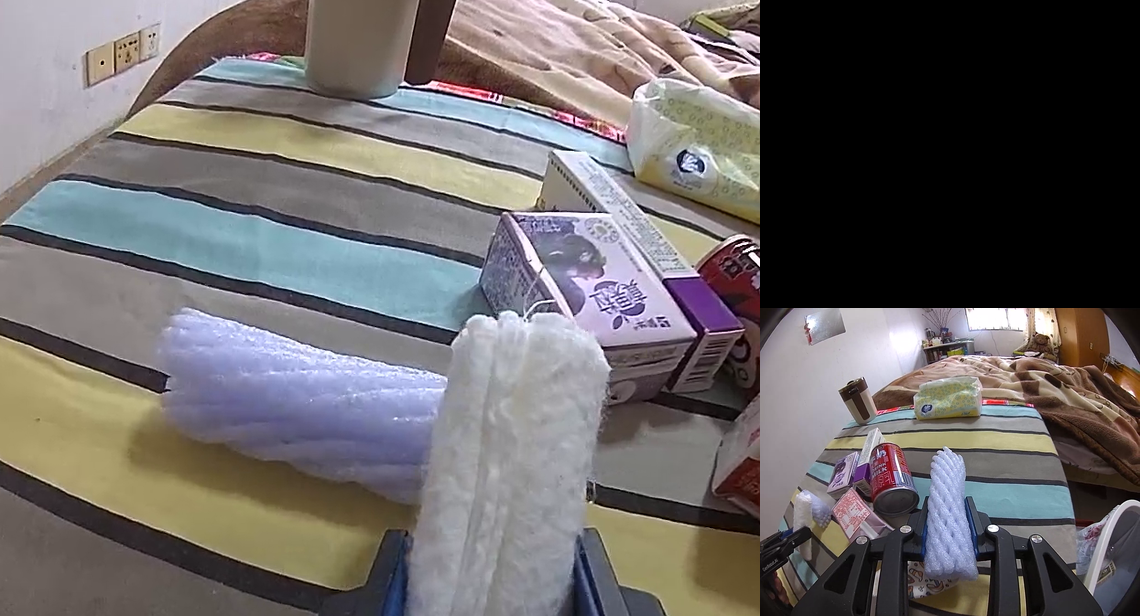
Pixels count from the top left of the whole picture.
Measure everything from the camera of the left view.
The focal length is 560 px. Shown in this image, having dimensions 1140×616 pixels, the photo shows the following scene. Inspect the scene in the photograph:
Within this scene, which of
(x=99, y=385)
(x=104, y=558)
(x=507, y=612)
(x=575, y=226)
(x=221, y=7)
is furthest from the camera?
(x=221, y=7)

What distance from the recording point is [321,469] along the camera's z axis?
14.6 centimetres

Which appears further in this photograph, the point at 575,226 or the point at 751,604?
the point at 575,226

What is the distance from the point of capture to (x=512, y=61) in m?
0.597

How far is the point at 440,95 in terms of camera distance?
38.8 cm

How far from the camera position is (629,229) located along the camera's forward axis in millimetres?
216

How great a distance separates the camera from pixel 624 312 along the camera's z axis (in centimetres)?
17.0

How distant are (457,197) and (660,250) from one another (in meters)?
0.108

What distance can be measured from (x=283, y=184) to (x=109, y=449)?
15.9 centimetres

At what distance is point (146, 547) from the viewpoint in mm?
133

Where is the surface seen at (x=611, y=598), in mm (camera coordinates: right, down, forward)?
(38, 49, 80)

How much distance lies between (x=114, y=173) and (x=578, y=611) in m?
0.285

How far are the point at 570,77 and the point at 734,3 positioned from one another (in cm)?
207.5

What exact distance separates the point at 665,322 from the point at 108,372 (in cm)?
18.7

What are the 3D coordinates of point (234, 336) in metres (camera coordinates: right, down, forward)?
(-0.041, 0.007, 0.152)

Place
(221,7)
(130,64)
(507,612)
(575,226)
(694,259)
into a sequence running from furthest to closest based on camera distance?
(221,7) > (130,64) > (694,259) > (575,226) > (507,612)

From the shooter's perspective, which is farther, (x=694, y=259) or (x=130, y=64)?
(x=130, y=64)

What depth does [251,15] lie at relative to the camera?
22.77 inches

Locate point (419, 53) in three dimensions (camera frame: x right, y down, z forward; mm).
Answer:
(18, -158, 322)

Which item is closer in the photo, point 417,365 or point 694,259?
point 417,365

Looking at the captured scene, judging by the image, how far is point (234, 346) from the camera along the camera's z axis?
0.489 ft

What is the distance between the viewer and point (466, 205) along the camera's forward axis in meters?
0.274

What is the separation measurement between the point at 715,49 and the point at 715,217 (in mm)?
1360
